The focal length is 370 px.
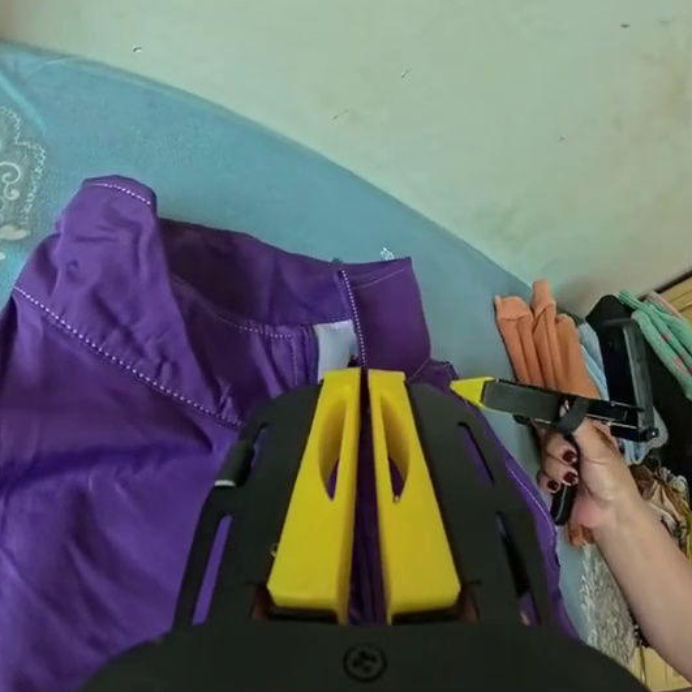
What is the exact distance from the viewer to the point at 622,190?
0.593m

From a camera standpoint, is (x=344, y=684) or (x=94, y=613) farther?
(x=94, y=613)

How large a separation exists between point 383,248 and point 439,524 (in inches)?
14.90

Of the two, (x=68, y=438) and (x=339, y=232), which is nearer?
(x=68, y=438)

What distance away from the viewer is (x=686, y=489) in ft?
2.160

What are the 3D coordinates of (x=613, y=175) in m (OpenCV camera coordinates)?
(0.500, -0.341, 0.548)

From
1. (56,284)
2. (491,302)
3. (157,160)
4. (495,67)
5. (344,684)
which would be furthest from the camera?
(491,302)

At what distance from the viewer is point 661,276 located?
104.0 centimetres

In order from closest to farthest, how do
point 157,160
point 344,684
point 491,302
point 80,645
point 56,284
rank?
point 344,684 → point 80,645 → point 56,284 → point 157,160 → point 491,302

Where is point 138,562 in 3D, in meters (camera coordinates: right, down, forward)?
(-0.094, 0.092, 0.129)

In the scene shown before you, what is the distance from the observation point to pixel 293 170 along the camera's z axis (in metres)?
0.368

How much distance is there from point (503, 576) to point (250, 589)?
49 millimetres

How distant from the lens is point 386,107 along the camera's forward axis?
389 millimetres

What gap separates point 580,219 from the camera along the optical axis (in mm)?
657

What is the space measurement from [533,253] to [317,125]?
56.5 centimetres

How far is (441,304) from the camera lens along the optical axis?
1.502 feet

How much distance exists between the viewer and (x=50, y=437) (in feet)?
0.398

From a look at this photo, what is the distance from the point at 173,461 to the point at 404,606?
0.464 ft

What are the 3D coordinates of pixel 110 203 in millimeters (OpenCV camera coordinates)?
(-120, -75, 159)

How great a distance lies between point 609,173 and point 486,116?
328mm

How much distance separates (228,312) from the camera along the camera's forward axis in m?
0.220

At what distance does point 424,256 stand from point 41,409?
453 millimetres

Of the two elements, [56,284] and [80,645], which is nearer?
[80,645]
